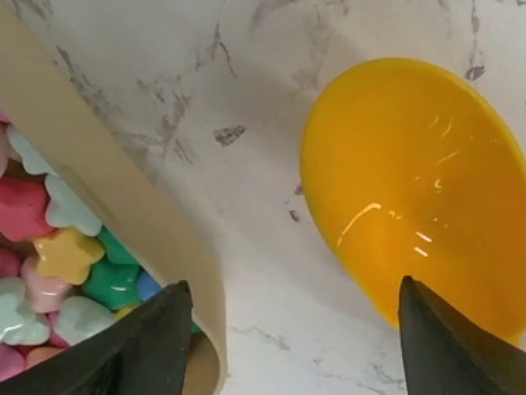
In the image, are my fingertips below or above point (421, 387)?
Above
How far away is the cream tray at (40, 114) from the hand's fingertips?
0.079 m
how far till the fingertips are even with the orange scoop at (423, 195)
0.052 m
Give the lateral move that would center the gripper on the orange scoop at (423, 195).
Right: 0.045 m
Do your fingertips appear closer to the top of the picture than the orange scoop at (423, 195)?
No
